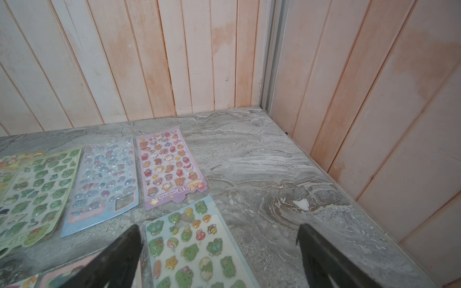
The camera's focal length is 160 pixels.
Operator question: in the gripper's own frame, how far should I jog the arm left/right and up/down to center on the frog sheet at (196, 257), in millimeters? Left by 31 mm and down by 107 mm
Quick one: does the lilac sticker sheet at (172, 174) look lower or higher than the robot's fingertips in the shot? Higher
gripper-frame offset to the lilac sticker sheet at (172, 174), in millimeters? Left by 90 mm, down by 88 mm and forward by 169 mm
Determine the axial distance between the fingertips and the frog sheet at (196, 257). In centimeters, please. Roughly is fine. 5 cm
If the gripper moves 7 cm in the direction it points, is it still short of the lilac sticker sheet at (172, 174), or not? Yes
